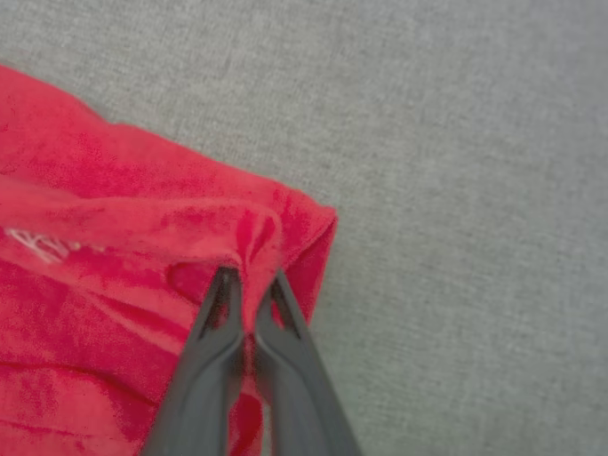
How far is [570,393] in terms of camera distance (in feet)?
0.539

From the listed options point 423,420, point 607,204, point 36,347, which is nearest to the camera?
point 36,347

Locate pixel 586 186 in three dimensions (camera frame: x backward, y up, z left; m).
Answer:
(-0.183, 0.016, -0.108)

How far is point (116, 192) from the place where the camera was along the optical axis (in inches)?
5.50

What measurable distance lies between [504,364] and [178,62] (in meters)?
0.161

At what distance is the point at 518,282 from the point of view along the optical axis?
16.9 cm

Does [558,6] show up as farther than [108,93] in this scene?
Yes

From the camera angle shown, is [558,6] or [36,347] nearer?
[36,347]

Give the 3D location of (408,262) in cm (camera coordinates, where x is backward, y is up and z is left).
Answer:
(-16.2, -1.3, -3.7)

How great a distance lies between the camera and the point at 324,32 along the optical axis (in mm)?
175

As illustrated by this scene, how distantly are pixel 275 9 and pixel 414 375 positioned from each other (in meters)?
0.147

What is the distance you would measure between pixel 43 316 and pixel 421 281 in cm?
13.1

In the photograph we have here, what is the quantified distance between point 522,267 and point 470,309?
2.6 cm

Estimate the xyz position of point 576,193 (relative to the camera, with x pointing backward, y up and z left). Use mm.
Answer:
(-181, 13, -103)

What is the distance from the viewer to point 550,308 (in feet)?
0.554

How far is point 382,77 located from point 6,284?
0.156 metres

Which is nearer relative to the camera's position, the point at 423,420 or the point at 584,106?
the point at 423,420

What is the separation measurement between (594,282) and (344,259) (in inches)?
3.75

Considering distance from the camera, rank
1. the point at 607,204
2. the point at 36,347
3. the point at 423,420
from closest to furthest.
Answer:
the point at 36,347, the point at 423,420, the point at 607,204

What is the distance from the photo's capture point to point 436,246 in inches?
6.50

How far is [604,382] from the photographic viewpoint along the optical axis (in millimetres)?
168

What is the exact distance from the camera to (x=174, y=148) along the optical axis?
0.146 m

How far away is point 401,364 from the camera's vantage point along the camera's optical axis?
15.4cm
